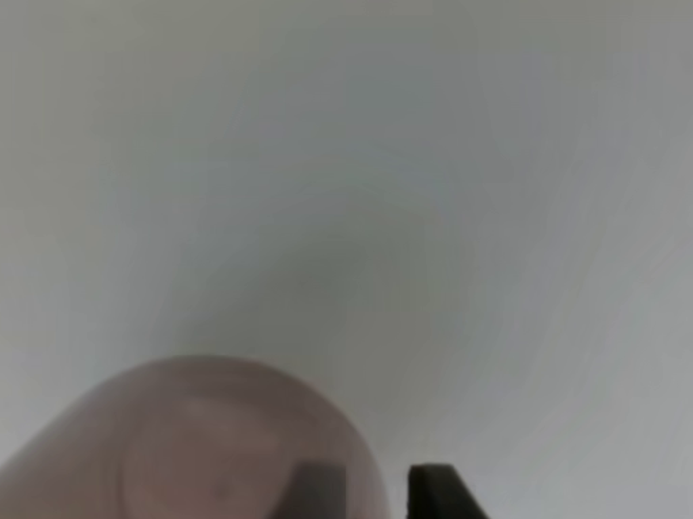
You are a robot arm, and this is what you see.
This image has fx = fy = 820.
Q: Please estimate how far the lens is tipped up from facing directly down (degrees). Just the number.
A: 7
